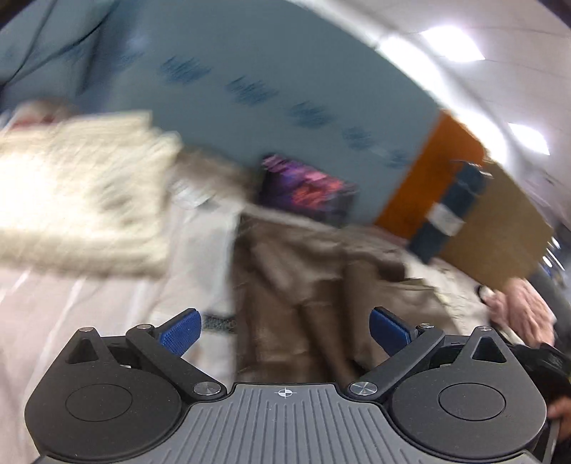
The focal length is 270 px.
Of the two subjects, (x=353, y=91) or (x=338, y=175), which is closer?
(x=353, y=91)

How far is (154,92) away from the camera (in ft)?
0.808

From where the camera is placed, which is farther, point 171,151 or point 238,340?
point 171,151

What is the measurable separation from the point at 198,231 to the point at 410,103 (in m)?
0.356

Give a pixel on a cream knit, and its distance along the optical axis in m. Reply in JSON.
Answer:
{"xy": [82, 189], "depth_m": 0.172}

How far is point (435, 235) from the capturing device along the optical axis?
45.3 cm

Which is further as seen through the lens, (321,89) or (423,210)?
(423,210)

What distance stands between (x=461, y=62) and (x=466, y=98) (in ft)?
2.945

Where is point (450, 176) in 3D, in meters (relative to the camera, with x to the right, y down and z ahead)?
(0.331, -0.141, 0.451)

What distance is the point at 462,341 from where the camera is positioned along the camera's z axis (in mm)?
76

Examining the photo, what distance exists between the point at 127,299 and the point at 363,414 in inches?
6.17

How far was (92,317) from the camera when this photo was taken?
0.125 metres

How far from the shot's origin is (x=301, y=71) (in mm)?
277

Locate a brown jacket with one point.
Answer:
(303, 296)

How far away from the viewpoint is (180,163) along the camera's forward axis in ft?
0.967

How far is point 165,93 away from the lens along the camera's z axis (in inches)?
9.89

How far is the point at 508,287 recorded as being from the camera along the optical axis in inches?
14.73

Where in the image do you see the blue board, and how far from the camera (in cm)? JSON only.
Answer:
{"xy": [250, 71], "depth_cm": 26.4}

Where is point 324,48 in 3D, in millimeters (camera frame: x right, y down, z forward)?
(47, -245, 262)

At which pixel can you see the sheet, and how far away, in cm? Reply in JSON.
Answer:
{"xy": [107, 307], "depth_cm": 13.7}

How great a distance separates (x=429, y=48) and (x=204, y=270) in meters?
4.465
